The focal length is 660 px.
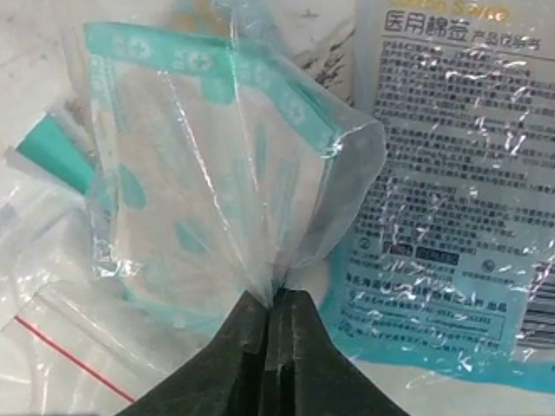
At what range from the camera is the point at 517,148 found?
178 mm

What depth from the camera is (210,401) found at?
0.275ft

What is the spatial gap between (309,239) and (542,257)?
7.7cm

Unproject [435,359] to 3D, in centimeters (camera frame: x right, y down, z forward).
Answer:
(4.6, 4.5, 19.2)

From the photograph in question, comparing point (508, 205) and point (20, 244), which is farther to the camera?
point (20, 244)

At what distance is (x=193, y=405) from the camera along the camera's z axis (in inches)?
3.24

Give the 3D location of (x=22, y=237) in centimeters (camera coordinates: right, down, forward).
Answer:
(-8.6, 1.0, 22.5)

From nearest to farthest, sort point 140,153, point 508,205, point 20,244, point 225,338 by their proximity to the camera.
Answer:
1. point 225,338
2. point 140,153
3. point 508,205
4. point 20,244

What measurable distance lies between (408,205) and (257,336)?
0.287 feet

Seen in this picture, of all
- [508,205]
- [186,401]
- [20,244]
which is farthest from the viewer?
[20,244]

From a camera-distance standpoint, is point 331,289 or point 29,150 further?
point 29,150

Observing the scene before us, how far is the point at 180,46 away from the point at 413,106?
7.1cm

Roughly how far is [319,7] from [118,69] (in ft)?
0.233

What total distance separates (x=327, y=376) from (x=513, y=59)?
0.119m

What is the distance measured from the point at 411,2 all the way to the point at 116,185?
0.304ft

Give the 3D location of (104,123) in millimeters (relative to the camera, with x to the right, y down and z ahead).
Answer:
(-40, -20, 156)

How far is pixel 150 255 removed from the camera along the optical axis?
0.167m

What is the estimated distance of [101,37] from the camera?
14.7cm

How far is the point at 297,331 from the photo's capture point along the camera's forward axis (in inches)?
4.41

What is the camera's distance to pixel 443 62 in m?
0.178

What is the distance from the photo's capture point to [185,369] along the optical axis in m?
0.096

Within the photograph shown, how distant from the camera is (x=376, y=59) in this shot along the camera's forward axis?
184 mm

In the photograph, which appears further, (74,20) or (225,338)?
(74,20)
